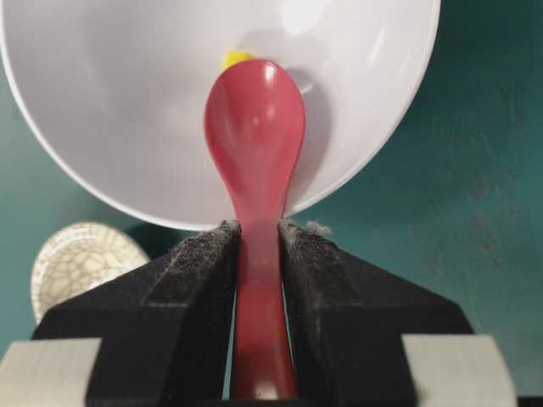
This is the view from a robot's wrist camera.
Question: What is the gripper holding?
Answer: A red spoon

Question: does the camera sit more than 3.6 inches from point column 103, row 247
(yes/no)
Answer: Yes.

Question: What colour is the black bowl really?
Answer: White

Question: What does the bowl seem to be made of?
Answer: It looks like smooth ceramic or plastic.

Question: Which of these is closer to the viewer: point column 453, row 39 or point column 486, row 369?
Answer: Point column 486, row 369.

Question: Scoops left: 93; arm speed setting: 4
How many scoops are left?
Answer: 93 scoops

Question: between point column 340, row 275 and the bowl at column 110, row 103 which is further from camera
Answer: The bowl at column 110, row 103.

